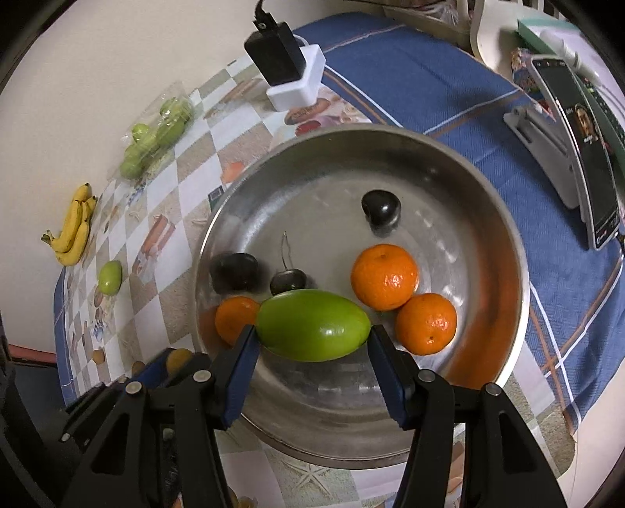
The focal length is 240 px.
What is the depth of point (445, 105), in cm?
16.5
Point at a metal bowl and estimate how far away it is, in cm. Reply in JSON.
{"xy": [504, 242], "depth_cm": 10.9}
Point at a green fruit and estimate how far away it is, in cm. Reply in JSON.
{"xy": [313, 330], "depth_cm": 10.2}
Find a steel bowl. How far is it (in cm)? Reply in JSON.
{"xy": [488, 219], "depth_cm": 11.8}
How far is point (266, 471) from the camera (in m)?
0.148
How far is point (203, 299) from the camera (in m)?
0.174
